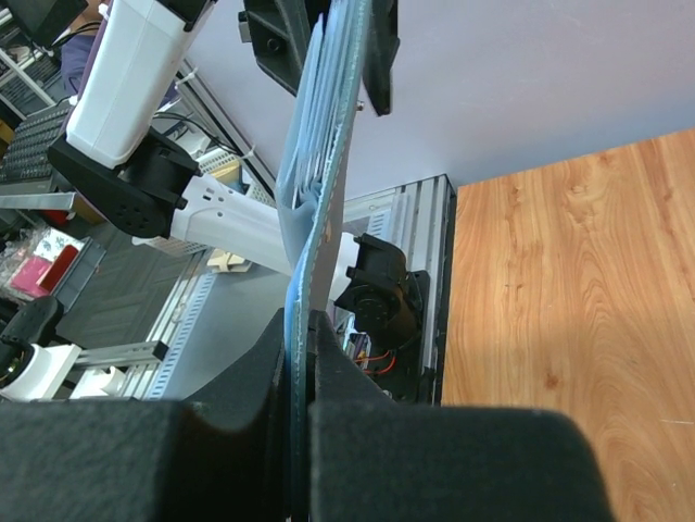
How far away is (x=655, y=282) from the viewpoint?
501 mm

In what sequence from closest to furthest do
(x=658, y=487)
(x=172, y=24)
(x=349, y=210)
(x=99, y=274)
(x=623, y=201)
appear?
(x=172, y=24) < (x=658, y=487) < (x=623, y=201) < (x=349, y=210) < (x=99, y=274)

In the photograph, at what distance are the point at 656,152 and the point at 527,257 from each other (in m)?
0.215

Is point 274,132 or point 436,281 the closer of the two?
point 436,281

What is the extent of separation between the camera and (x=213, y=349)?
2.548 ft

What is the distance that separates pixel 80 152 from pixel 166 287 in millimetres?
2444

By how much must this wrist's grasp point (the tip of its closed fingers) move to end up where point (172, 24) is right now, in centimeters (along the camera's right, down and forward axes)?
(-10.8, -18.2, 16.5)

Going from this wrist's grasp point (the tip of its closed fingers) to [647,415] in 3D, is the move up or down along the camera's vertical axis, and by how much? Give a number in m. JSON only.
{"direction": "down", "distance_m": 0.118}

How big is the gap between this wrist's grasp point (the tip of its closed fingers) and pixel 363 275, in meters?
0.348

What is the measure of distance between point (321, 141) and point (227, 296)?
30.85 inches

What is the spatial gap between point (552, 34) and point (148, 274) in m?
2.829

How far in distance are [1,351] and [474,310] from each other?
2.845 feet

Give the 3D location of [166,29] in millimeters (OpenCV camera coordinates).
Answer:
(-127, -161, 317)

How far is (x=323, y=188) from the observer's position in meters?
0.115

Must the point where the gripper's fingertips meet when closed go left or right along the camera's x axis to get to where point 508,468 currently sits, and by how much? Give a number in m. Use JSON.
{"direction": "right", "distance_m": 0.024}

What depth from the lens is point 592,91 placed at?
2.079 feet

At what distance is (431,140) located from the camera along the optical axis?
74.4cm

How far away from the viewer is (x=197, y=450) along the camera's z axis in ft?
0.127

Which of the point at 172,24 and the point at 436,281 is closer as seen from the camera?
the point at 172,24

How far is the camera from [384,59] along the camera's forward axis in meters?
0.183

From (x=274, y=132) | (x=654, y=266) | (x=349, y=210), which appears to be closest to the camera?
(x=654, y=266)

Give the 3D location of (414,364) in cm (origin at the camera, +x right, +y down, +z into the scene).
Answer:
(7.9, 12.4, 56.4)

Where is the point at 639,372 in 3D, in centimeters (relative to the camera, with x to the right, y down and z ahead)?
(27.4, 10.5, 45.2)

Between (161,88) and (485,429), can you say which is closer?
(485,429)

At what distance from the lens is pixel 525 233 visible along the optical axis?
62.7cm

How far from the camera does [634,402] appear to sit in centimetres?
43.6

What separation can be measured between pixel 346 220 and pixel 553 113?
1.186 feet
